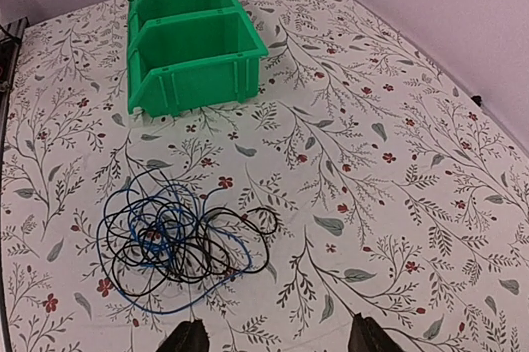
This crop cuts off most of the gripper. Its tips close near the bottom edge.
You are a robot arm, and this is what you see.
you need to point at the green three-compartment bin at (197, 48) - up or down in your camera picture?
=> Up
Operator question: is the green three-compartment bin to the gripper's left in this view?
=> Yes
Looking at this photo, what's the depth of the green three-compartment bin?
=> About 18.6 in
